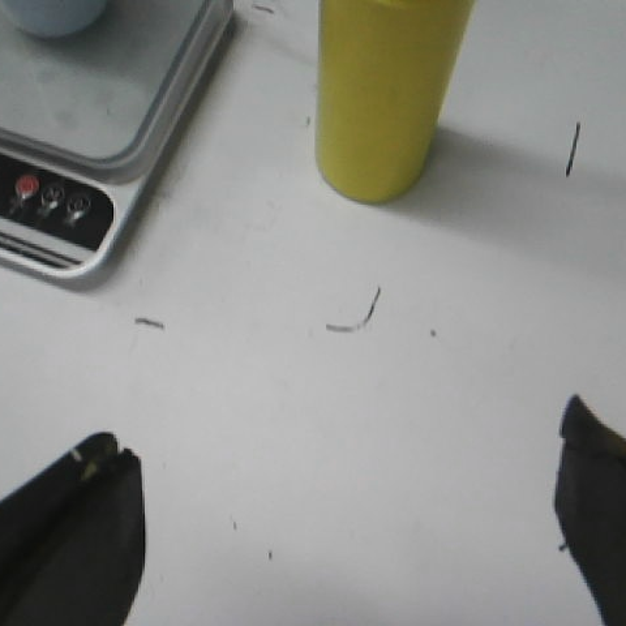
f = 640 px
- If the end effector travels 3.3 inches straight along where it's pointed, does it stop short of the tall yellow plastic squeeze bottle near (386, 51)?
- yes
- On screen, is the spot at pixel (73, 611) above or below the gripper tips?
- below
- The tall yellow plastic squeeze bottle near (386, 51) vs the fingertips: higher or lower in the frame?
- higher
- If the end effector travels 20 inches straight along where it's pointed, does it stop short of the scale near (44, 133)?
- no
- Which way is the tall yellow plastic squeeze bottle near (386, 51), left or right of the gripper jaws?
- right
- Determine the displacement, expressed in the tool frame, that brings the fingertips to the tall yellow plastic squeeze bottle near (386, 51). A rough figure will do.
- right 2 centimetres, up 7 centimetres, forward 18 centimetres
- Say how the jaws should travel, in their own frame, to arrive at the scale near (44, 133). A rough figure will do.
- left 15 centimetres, up 3 centimetres, forward 24 centimetres
